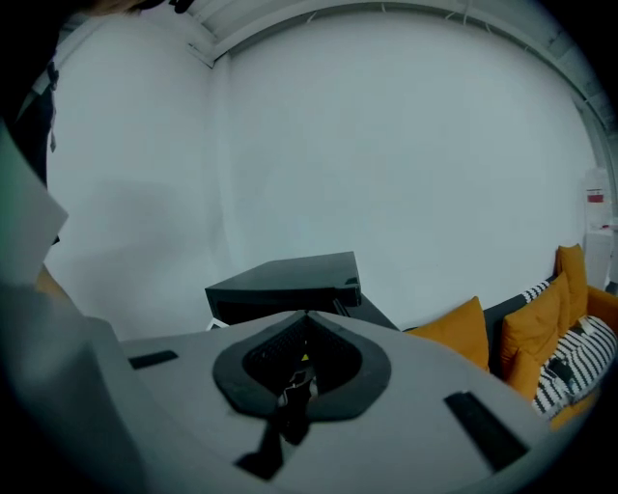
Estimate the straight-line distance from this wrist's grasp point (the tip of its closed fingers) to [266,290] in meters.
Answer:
0.20

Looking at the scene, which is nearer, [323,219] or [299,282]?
[299,282]

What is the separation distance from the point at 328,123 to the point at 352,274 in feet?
2.06

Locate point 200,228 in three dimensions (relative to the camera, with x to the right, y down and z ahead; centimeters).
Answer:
(-56.5, -7.6, 65.7)

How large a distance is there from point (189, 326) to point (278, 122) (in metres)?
1.05

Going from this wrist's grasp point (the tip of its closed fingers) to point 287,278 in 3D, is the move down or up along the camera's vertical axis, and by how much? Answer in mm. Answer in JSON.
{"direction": "down", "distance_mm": 31}

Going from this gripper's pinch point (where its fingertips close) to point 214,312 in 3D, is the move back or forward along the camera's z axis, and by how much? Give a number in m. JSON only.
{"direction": "forward", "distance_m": 0.228}

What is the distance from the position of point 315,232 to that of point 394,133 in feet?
1.71

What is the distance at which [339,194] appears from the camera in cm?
54.6

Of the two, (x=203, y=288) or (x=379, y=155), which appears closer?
(x=379, y=155)

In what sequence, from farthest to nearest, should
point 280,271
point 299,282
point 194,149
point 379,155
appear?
point 194,149 > point 379,155 > point 280,271 > point 299,282

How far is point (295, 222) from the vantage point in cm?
61.0

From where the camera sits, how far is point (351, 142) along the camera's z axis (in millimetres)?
505

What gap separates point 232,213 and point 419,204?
83.7 centimetres

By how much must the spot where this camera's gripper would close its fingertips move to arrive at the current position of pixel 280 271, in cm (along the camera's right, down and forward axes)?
(-7.6, 3.2, 31.2)

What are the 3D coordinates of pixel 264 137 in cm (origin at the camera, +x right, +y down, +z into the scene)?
(-21.8, -51.4, 60.5)

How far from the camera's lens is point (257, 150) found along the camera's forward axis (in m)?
0.62

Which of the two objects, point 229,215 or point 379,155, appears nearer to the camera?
point 379,155

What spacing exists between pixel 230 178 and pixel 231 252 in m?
0.39

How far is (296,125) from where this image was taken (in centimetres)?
55.6

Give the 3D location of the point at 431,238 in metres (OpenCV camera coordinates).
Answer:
(0.469, -0.015, 0.464)

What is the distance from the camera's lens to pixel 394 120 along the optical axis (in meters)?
0.44

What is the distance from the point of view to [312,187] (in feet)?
1.88

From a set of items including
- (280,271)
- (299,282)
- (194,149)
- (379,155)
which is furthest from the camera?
(194,149)

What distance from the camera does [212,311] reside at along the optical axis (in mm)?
336

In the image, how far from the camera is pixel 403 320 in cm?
52.9

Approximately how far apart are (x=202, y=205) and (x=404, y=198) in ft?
3.13
